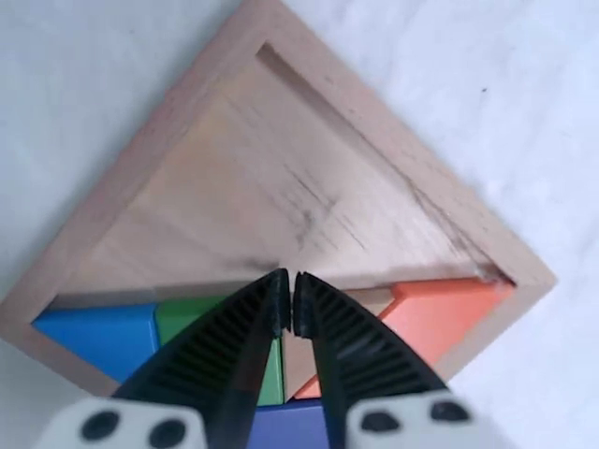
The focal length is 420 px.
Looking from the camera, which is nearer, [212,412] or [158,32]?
[212,412]

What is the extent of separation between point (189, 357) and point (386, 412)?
4.2cm

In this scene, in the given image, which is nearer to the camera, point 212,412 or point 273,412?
point 212,412

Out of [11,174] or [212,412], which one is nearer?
[212,412]

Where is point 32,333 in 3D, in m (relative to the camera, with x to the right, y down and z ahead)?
(-0.075, 0.029, 0.115)

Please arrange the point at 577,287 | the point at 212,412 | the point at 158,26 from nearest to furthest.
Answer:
the point at 212,412 < the point at 158,26 < the point at 577,287

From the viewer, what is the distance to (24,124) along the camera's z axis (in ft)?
0.349

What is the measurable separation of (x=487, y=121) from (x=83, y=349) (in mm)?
126

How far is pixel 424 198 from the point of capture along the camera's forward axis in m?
0.118

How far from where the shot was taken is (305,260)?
122 mm

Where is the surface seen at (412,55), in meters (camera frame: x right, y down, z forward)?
(0.026, -0.044, 0.109)

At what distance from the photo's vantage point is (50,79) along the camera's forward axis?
0.341 feet

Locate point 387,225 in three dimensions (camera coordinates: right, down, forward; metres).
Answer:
(0.022, 0.000, 0.121)

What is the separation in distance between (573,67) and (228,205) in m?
0.100

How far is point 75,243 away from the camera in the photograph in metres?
0.112

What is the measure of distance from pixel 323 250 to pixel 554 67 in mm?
80

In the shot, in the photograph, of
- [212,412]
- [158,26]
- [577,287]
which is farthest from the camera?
[577,287]

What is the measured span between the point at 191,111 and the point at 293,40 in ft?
0.100

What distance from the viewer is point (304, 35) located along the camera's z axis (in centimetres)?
10.1

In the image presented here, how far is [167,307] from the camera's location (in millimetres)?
118

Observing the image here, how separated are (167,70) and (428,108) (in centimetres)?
6.8

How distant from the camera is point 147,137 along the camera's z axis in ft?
0.347

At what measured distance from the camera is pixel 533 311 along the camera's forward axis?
136 millimetres
